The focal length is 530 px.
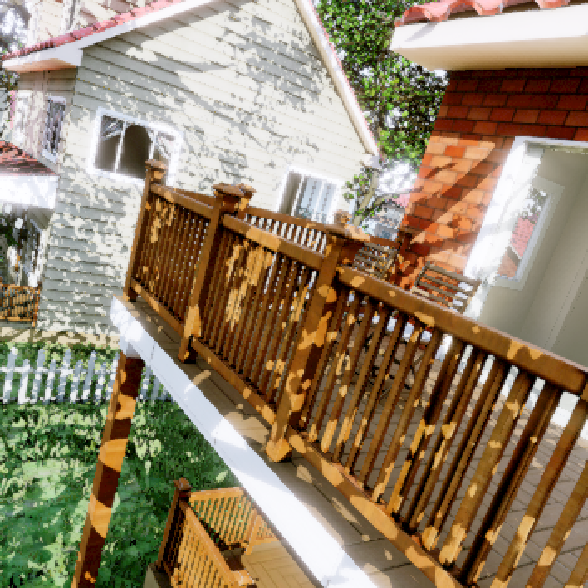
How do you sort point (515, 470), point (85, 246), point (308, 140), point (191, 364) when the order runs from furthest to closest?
point (308, 140), point (85, 246), point (191, 364), point (515, 470)

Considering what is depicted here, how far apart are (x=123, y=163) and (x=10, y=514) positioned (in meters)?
11.1

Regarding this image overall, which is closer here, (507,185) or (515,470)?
(515,470)

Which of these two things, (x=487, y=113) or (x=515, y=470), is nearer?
(x=515, y=470)

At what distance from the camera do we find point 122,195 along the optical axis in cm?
1211

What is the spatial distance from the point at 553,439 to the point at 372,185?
74.0 ft

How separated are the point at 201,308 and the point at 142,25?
9932mm

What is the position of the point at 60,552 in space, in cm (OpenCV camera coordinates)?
(-292, 322, 622)

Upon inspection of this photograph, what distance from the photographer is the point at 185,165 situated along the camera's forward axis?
12.7m

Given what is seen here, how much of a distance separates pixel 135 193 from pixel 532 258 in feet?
28.3

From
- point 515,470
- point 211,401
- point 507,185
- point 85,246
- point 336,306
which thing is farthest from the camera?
point 85,246

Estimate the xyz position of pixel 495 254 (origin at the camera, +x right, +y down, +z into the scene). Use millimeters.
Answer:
(1840, -340, 5080)

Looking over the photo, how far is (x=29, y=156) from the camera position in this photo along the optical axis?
1394 cm

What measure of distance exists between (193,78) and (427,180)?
831 cm

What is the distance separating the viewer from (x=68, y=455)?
818cm

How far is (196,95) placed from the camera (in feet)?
40.7

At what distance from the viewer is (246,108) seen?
13175 mm

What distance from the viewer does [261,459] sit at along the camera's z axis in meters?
2.39

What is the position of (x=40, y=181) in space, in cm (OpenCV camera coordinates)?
(-538, -234, 1108)

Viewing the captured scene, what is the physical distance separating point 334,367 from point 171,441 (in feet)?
26.0

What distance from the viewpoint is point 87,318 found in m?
12.5

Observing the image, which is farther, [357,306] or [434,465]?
[357,306]

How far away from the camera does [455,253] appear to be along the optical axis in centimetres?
533
